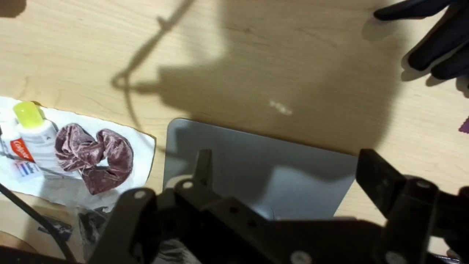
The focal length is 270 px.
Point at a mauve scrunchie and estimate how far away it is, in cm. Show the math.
Pixel: (80, 151)
Opposite edges: (64, 127), (124, 180)
Span in the image = √((124 - 64)² + (180 - 127)²) = 80 px
Physical span ≈ 10.0 cm
Distance = focal length · physical span / span in the image = 270 · 10.0 / 80 = 33.8 cm
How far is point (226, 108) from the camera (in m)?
0.313
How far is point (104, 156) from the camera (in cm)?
34.2
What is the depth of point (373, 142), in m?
0.319
